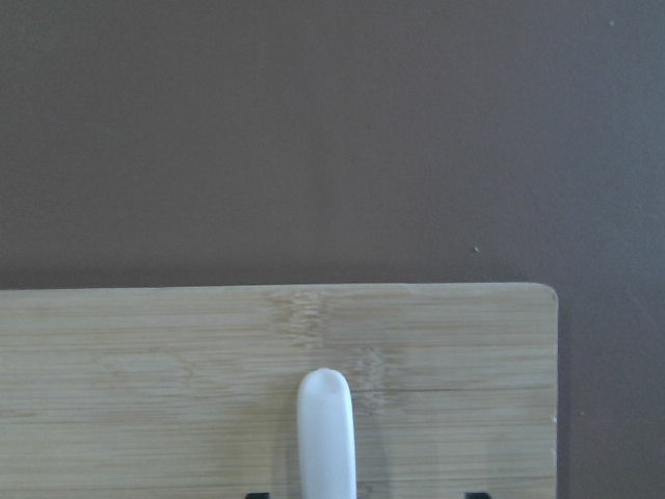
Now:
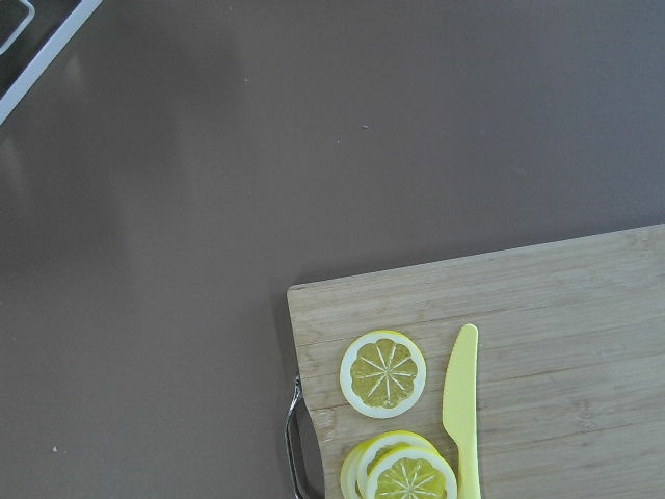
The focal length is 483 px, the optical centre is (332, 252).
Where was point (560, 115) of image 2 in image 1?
[206, 35]
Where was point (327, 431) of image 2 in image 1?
out of view
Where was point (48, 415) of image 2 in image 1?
out of view
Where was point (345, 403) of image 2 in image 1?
out of view
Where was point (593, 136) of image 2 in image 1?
[268, 88]
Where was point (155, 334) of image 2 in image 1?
out of view
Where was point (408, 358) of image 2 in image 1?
out of view
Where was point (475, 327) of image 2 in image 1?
out of view
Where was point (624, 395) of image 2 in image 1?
out of view
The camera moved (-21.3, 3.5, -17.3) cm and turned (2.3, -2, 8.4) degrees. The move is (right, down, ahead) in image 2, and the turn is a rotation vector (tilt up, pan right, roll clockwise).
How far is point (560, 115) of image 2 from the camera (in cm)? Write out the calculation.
Match in image 1: (206, 35)
Lens distortion: small
With the camera's turn undone = (206, 35) rotated by (-2.3, 2, -8.4) degrees = (198, 79)
Parallax in x = 198 - 560 = -362 px
Pixels from centre = 198 - 332 = -134 px
Depth = (focal length × move right - pixels from centre × move ahead) / parallax = (483 × (-21.3) - (-134) × (-17.3)) / (-362) = (-10287.9 - 2318.2) / (-362) = -12606.1 / (-362) = 34.8 cm
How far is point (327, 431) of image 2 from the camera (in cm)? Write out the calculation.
Match in image 1: out of view, so can't triangulate
Depth ≈ 32.9 cm
